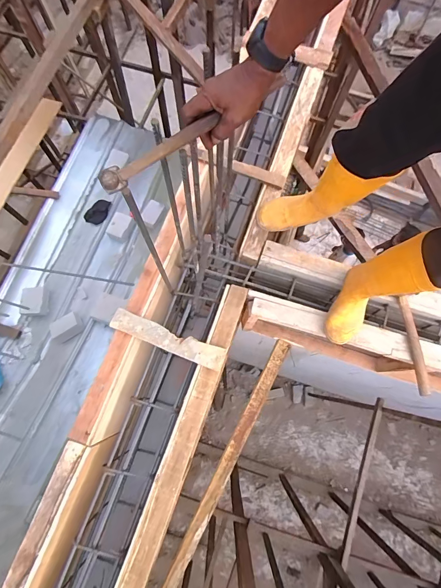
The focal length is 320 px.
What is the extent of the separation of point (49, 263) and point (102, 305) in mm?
520

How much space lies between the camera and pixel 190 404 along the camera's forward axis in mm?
931

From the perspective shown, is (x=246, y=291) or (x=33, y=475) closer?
(x=246, y=291)

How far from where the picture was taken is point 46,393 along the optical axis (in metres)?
2.056

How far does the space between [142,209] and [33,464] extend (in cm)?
178.6

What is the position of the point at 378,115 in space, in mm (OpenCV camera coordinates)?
(262, -296, 534)

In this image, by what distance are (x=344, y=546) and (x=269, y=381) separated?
5.168 ft

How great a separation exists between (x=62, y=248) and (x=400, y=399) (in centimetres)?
259.4

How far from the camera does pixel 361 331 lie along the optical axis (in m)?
0.965

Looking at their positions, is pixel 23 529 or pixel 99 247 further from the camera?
pixel 99 247

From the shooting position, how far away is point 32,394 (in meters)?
2.063

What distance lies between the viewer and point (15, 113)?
1.592 m

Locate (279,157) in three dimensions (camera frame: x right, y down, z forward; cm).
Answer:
(20.5, -47.4, 111.7)

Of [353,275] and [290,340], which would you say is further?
[290,340]

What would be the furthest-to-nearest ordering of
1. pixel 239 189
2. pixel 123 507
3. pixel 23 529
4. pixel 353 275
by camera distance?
pixel 23 529 → pixel 239 189 → pixel 123 507 → pixel 353 275

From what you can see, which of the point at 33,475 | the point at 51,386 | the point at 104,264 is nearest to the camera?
the point at 33,475

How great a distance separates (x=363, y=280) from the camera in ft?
2.872

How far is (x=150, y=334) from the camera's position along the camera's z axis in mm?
937

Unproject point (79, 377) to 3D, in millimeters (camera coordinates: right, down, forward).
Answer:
(-930, 549, 2133)

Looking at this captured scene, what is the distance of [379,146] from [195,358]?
676 millimetres

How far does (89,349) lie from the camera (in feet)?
7.262

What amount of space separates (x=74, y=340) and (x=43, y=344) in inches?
11.78

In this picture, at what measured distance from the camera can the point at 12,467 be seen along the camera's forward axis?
185.9 cm
